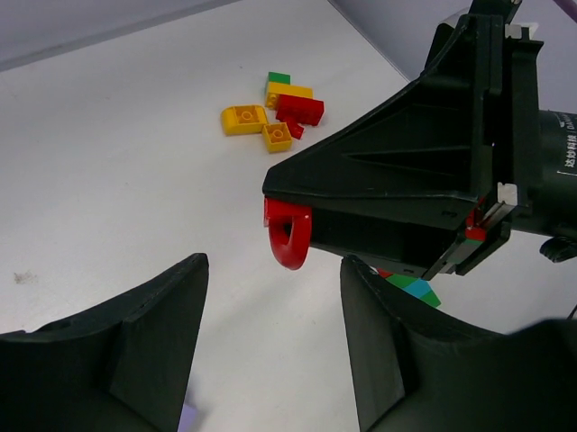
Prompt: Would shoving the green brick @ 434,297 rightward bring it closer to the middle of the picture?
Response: no

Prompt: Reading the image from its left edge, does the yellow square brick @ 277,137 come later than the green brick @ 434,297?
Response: no

